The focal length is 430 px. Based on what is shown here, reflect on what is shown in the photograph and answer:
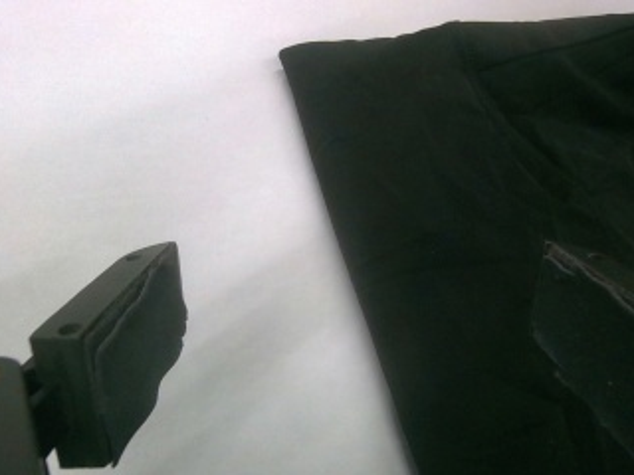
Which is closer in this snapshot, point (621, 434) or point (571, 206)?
point (621, 434)

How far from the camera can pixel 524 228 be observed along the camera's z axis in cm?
19.0

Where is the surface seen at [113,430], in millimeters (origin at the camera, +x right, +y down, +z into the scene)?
(-32, 30, 66)

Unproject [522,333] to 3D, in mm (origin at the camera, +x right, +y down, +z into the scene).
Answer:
(80, 38, 168)

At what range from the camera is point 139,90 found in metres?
0.179

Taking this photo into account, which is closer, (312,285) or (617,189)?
(312,285)

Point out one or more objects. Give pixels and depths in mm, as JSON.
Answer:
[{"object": "cloth", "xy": [490, 198], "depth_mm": 193}]

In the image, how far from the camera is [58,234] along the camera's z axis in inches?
5.70

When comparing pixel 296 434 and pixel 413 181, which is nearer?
pixel 296 434

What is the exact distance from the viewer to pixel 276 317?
150 millimetres

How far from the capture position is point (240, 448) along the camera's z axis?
129 millimetres

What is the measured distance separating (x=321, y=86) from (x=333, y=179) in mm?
50

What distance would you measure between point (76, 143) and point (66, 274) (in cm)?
5.3

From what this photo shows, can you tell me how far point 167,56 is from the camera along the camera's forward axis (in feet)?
0.625

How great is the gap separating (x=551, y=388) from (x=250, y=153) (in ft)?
0.484

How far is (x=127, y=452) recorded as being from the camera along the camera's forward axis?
122 mm

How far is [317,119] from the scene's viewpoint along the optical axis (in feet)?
0.630

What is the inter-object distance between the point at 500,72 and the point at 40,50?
0.217 metres
